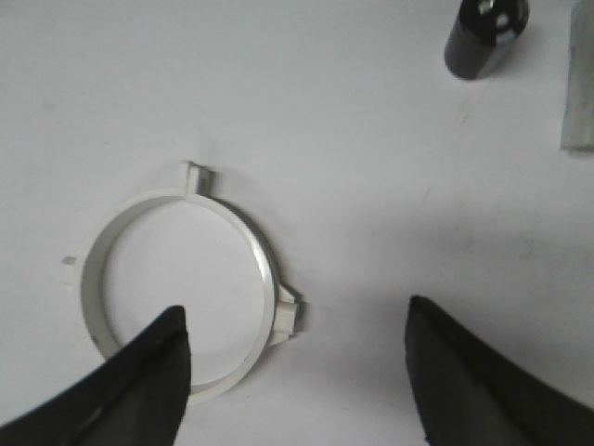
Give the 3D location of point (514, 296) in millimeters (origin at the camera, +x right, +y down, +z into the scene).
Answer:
(118, 45, 246)

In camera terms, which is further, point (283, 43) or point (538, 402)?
point (283, 43)

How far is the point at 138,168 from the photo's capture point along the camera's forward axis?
0.917 feet

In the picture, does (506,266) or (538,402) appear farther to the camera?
(506,266)

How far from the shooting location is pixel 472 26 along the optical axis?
211mm

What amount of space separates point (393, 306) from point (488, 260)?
0.187ft

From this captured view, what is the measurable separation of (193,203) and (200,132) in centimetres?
4.7

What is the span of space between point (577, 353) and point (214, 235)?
206mm

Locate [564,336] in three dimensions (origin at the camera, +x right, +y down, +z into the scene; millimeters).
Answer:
(142, 65, 242)

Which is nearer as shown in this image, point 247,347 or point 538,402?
point 538,402

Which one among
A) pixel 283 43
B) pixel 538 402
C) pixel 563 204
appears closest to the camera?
pixel 538 402

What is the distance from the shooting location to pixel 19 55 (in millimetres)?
293

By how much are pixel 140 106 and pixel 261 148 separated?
80 millimetres

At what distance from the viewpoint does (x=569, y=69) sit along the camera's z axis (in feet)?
0.796

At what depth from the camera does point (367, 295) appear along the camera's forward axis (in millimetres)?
257

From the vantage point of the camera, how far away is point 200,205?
0.836ft

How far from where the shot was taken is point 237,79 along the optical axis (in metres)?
0.273

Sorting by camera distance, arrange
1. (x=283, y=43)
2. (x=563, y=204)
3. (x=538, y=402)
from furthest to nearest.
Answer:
(x=283, y=43) → (x=563, y=204) → (x=538, y=402)

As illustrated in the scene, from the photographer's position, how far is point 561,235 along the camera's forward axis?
0.801ft

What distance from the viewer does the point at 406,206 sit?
0.841ft

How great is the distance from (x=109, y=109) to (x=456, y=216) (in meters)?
0.215

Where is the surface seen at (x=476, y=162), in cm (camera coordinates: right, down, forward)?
(10.0, -2.7, 25.2)

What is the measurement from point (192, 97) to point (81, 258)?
0.374 ft
